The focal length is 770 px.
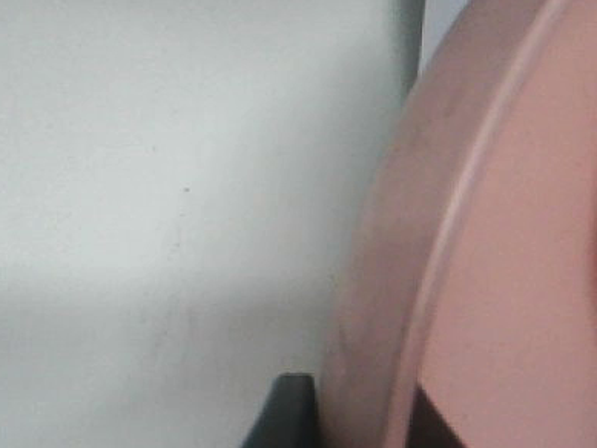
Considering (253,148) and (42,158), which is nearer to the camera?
(42,158)

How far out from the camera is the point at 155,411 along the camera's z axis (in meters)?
0.181

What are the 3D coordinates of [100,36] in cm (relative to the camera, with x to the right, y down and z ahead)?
(-4.2, -4.0, 16.7)

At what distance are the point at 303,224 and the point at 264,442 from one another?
109mm

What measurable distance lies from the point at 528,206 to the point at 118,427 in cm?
10.6

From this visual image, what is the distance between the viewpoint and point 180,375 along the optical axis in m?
0.184

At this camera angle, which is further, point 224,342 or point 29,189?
point 224,342

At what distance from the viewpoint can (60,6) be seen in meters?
0.162

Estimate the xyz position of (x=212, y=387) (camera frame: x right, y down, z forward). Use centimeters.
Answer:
(-2.1, 4.0, 18.9)

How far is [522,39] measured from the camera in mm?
83

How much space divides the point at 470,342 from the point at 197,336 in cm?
8.2

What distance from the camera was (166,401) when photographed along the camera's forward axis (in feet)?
0.599

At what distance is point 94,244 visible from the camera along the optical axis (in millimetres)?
170

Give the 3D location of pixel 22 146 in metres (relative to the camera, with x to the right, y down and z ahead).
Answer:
(-0.056, -0.016, 0.160)

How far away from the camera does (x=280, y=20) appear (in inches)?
7.48

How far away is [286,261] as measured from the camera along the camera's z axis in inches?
7.75

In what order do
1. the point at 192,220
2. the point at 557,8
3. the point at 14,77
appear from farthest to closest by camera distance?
the point at 192,220 > the point at 14,77 > the point at 557,8

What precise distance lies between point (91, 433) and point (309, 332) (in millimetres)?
60

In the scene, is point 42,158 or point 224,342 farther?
point 224,342

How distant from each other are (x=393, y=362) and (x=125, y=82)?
11.2 centimetres

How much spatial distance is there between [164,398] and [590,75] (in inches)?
4.62

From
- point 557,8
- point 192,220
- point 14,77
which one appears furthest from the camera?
point 192,220

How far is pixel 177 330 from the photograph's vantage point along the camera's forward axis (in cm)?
18.2
